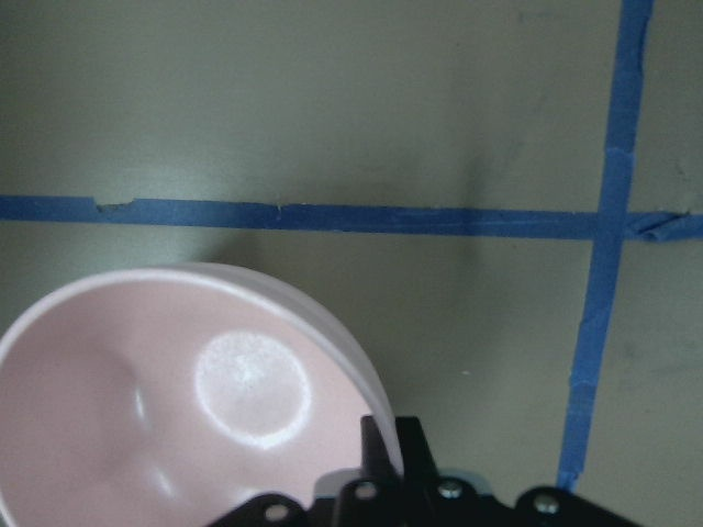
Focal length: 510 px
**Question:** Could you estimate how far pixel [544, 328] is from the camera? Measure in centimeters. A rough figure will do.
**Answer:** approximately 19 cm

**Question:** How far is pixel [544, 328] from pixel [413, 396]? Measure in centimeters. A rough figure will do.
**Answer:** approximately 6 cm

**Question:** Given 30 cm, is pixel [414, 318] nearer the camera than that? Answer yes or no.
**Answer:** yes

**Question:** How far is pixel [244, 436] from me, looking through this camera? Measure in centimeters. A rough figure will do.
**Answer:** approximately 19 cm

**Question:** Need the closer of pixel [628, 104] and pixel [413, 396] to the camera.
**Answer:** pixel [628, 104]

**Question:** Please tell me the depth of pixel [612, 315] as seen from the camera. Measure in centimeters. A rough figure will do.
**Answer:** approximately 19 cm

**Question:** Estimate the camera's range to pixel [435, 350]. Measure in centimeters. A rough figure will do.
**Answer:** approximately 20 cm

